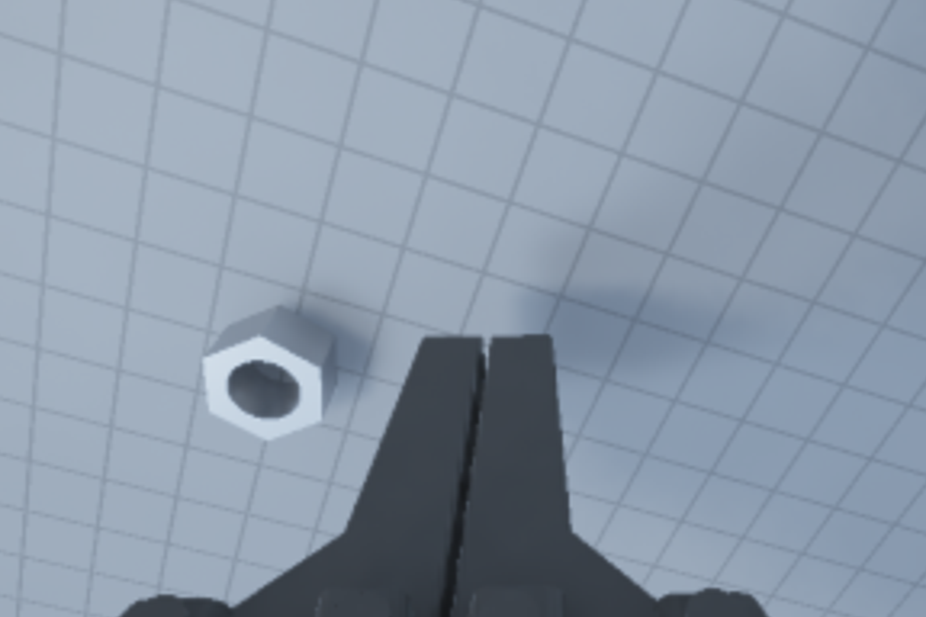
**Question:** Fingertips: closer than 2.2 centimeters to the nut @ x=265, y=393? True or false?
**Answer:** False.

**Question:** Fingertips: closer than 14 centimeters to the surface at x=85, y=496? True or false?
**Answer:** True.

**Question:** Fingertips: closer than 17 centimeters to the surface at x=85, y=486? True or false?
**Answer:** True.

